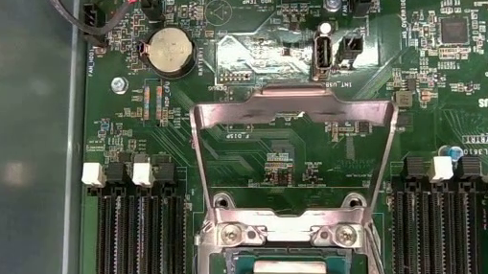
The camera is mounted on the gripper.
> Determine whether the chip located at x=453, y=29 is narrower than 0.022 m. True or false?
True
